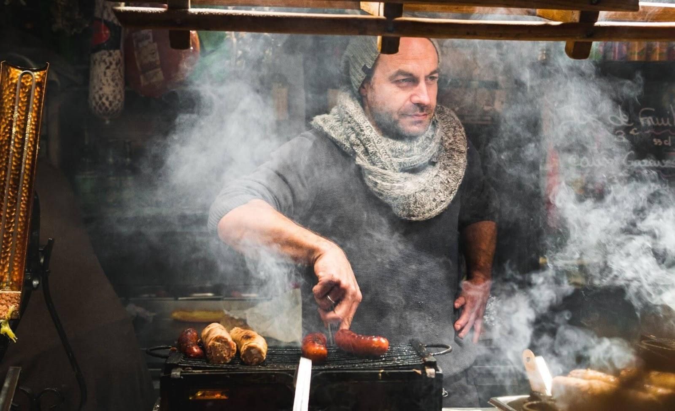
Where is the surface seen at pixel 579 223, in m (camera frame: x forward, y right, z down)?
(4.22, 1.90, 0.14)

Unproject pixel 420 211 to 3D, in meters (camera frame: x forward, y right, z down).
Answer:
(3.99, 0.62, 0.05)

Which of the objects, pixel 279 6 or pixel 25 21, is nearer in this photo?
pixel 279 6

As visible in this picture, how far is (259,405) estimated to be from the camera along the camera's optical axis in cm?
276

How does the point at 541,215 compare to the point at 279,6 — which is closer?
the point at 279,6

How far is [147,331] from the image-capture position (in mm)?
3906

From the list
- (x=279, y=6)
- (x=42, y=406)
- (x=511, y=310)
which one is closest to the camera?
(x=279, y=6)

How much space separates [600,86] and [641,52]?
382mm

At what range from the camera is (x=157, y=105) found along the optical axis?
375 centimetres

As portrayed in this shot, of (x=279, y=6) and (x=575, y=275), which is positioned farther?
(x=575, y=275)

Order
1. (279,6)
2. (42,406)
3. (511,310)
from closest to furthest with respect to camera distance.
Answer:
(279,6)
(42,406)
(511,310)

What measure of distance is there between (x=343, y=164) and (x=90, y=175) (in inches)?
69.7

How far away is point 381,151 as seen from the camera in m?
3.94

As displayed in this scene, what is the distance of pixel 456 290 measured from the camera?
13.6ft

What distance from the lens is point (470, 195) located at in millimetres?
4109

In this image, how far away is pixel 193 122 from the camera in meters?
3.82

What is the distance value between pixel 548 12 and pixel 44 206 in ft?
11.1

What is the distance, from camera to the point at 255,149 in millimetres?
3914

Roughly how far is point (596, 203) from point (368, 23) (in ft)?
9.87

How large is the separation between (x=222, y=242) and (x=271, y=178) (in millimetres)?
581

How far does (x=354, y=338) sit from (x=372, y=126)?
161 cm

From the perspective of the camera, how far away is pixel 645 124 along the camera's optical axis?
417 centimetres

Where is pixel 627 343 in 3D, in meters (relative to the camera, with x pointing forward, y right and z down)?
(4.16, 2.24, 1.07)
